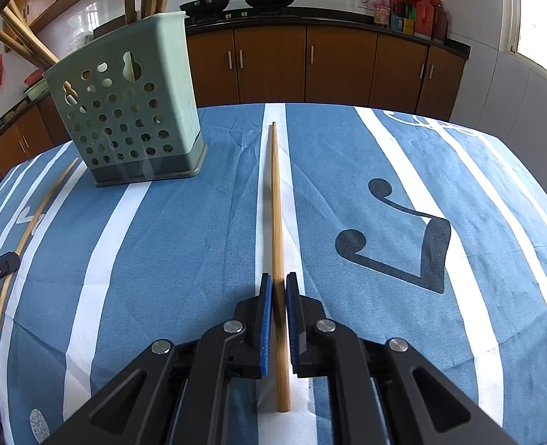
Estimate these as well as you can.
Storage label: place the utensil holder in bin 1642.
Depth of the green perforated utensil holder at pixel 131,116 from the viewer in mm? Tell me briefly.
=> About 151 millimetres from the camera.
Need depth of point 127,247 from the camera. Measure in mm. Tell me briefly.
=> It's about 152 millimetres away.
What distance separates the cloth at pixel 392,233 from point 127,247 in mm? Tell me briefly.
=> I'd say 198 millimetres.
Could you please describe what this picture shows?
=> A black two-fingered gripper is positioned around a thin wooden stick on a blue and white striped cloth, with a green holder full of holes nearby and brown kitchen cabinets in the background.
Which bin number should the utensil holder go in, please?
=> Bin 1642.
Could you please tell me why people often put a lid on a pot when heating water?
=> A lid keeps the heat in, so the water boils faster.
Which is farther away in this picture, point 261,370 or the cloth at pixel 392,233? Tell me briefly.
=> The cloth at pixel 392,233, by depth.
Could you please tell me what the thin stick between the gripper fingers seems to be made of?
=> It seems to be made of wood.
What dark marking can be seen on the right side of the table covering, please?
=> There is a dark musical note printed on it.
